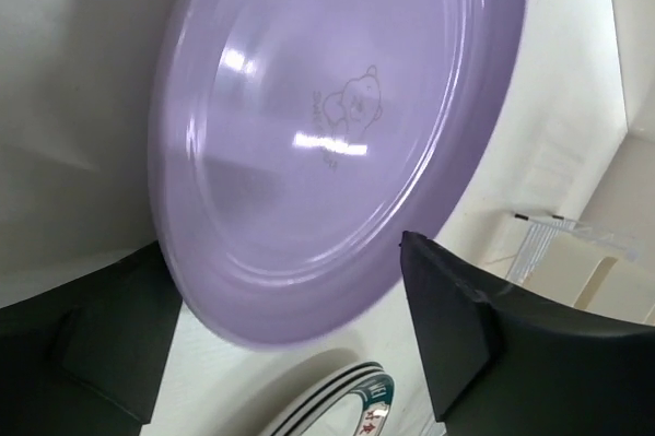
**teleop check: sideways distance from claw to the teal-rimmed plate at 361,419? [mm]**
Right: 48 millimeters

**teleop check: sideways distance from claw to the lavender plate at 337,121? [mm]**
Right: 18 millimeters

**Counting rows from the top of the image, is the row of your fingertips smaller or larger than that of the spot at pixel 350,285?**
Smaller

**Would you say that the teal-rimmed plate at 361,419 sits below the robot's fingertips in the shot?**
Yes

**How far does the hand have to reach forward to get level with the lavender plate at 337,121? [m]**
0.049 meters

